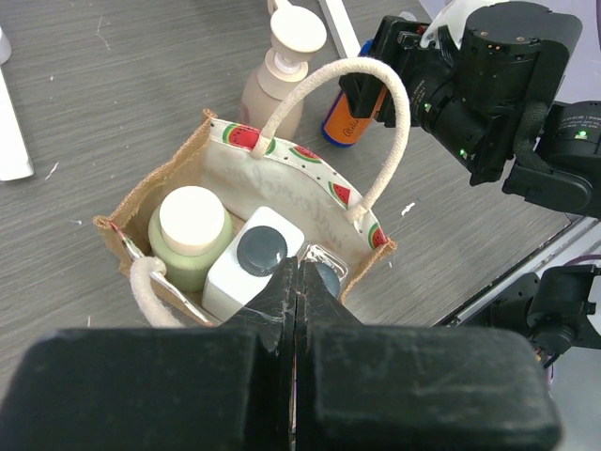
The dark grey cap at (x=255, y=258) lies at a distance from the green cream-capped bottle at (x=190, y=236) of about 5.5 centimeters.
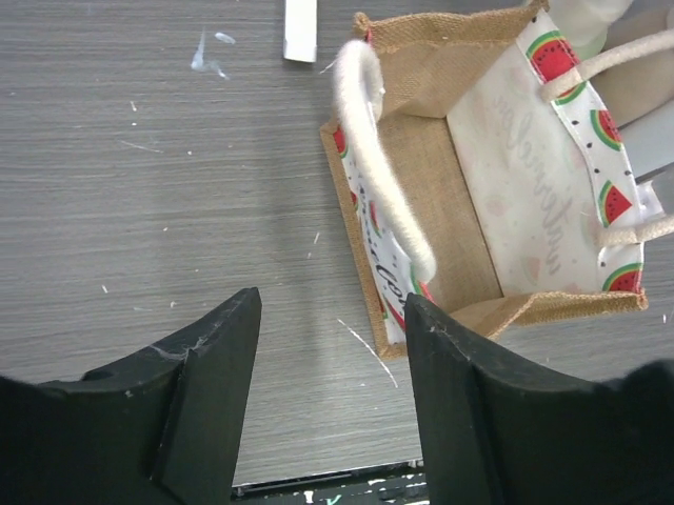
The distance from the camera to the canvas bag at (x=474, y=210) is 40.0 centimeters.
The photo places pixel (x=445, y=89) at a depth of 34.7 centimeters.
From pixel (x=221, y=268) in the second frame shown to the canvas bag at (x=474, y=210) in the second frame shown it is 24.3 centimeters.
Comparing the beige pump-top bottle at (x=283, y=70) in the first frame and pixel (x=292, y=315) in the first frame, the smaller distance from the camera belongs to pixel (x=292, y=315) in the first frame.
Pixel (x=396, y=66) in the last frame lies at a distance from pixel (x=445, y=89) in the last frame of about 7.3 centimeters.
